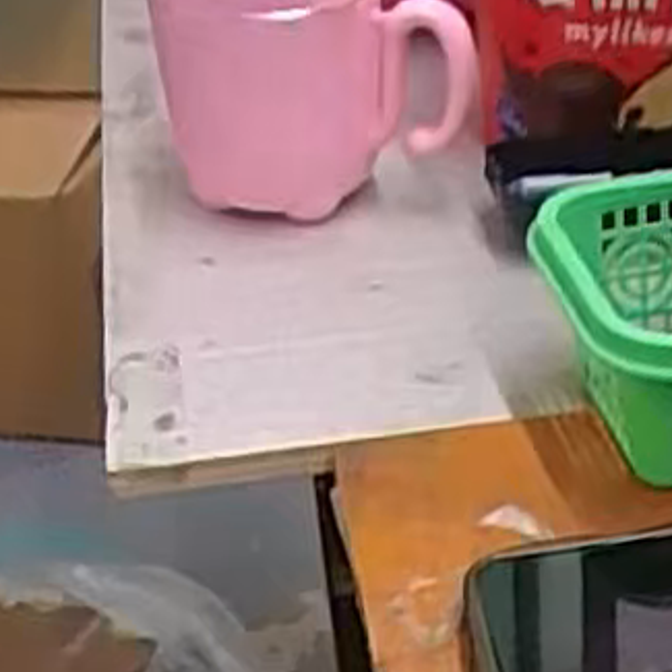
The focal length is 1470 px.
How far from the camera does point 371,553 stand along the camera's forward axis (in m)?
0.387

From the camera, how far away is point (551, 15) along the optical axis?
0.508m

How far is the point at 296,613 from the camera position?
1.399 m

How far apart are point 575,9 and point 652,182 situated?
10.8 centimetres

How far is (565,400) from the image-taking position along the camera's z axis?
43.9cm

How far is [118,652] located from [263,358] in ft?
1.098

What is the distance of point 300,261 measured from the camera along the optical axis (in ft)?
1.717

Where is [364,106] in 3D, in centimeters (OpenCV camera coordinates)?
(1.2, -8.6, 56.7)

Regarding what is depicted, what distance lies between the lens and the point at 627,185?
16.90 inches

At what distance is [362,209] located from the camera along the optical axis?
553 mm

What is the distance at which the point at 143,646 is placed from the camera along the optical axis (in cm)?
75.5

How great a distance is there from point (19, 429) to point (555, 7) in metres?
1.186

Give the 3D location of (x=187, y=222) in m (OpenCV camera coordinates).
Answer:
(-0.054, -0.041, 0.556)

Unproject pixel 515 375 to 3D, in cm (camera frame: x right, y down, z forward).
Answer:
(5.6, 1.2, 45.2)

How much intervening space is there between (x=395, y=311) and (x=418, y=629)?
0.155 m

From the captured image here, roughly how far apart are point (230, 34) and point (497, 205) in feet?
0.355

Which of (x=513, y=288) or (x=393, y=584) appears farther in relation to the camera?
(x=513, y=288)

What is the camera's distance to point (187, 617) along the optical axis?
0.716 m

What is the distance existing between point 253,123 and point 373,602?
0.893ft
